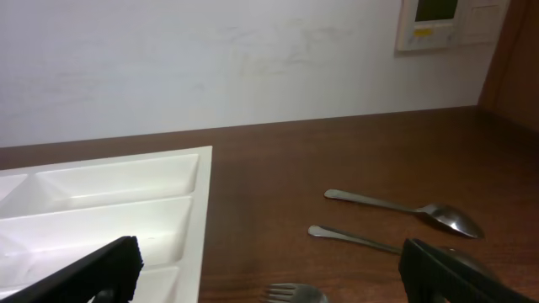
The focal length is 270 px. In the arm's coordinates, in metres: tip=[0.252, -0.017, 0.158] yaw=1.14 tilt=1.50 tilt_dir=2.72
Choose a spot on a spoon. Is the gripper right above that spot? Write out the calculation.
Spoon: at (442, 213)
Spot straight below the gripper: below the image
Gap right in the image ≈ 0.197 m
Gap up in the image ≈ 0.181 m
Image right, in the arm's axes = (cos(yaw), sin(yaw)) = (cos(1.14), sin(1.14)) = (0.418, 0.909)
Image up, in the arm's axes = (-sin(yaw), cos(yaw)) = (-0.909, 0.418)
Move = gap right × image right + gap up × image up = 0.197 × (0.418, 0.909) + 0.181 × (-0.909, 0.418) = (-0.082, 0.255) m
Goal = tip + move = (0.252, -0.017) + (-0.082, 0.255) = (0.170, 0.238) m
Length of the move = √((-0.082)² + 0.255²) = 0.268 m
Lined up (within 0.02 m)? 0.268 ≥ 0.02, so no
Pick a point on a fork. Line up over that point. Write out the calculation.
Fork: at (304, 290)
Spot straight below the gripper: below the image
Gap right in the image ≈ 0.026 m
Gap up in the image ≈ 0.095 m
Image right, in the arm's axes = (cos(yaw), sin(yaw)) = (cos(1.14), sin(1.14)) = (0.418, 0.909)
Image up, in the arm's axes = (-sin(yaw), cos(yaw)) = (-0.909, 0.418)
Move = gap right × image right + gap up × image up = 0.026 × (0.418, 0.909) + 0.095 × (-0.909, 0.418) = (-0.075, 0.063) m
Goal = tip + move = (0.252, -0.017) + (-0.075, 0.063) = (0.177, 0.046) m
Length of the move = √((-0.075)² + 0.063²) = 0.098 m
Lined up already (within 0.02 m)? 0.098 ≥ 0.02, so no
